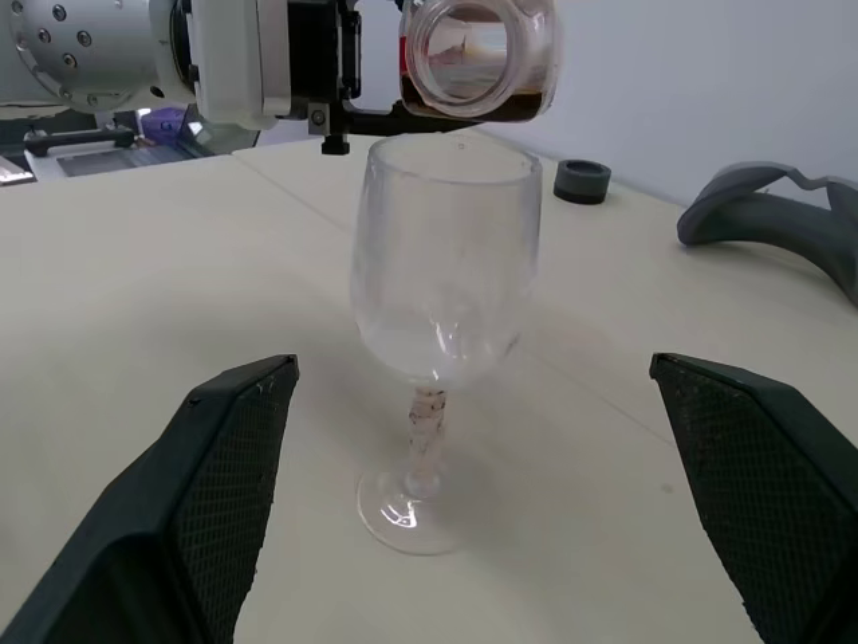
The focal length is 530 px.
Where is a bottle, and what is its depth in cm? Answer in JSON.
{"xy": [504, 70], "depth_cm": 17.4}
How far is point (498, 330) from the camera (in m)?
0.191
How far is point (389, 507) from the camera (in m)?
0.269
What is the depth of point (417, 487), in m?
0.268
